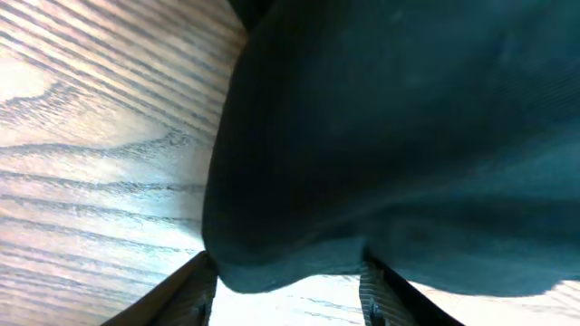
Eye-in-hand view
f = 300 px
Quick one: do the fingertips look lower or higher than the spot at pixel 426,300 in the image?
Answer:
higher
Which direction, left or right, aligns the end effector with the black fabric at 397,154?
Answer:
right
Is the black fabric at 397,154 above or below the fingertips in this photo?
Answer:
above
